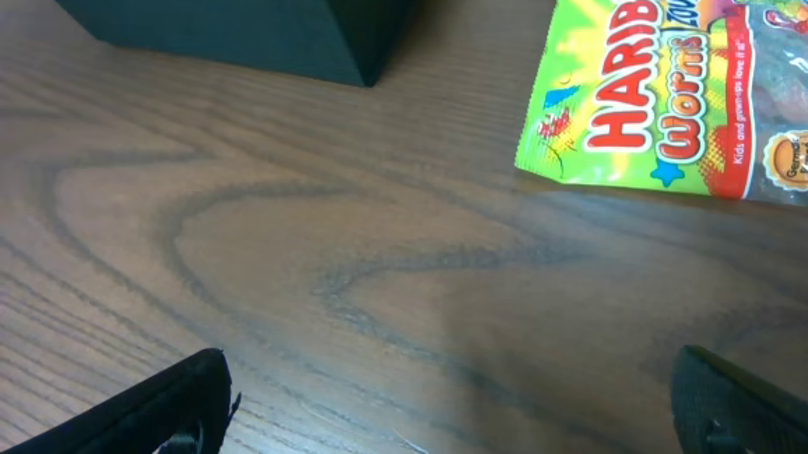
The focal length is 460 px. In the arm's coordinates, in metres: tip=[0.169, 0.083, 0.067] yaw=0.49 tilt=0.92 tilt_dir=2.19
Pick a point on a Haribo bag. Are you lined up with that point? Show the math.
Haribo bag: pixel (716, 81)
Spot straight below the gripper: (480, 413)
Gap right in the image ≈ 0.105 m
Gap up in the image ≈ 0.124 m
Image right, in the arm's axes = (cos(yaw), sin(yaw)) = (cos(0.49), sin(0.49)) = (0.882, 0.471)
Image up, in the arm's axes = (-sin(yaw), cos(yaw)) = (-0.471, 0.882)
Move = gap right × image right + gap up × image up = 0.105 × (0.882, 0.471) + 0.124 × (-0.471, 0.882) = (0.034, 0.159) m
Goal = tip + move = (0.169, 0.083) + (0.034, 0.159) = (0.203, 0.242) m
Length of the move = √(0.034² + 0.159²) = 0.163 m
Lined up (within 0.02 m)? 0.163 ≥ 0.02, so no
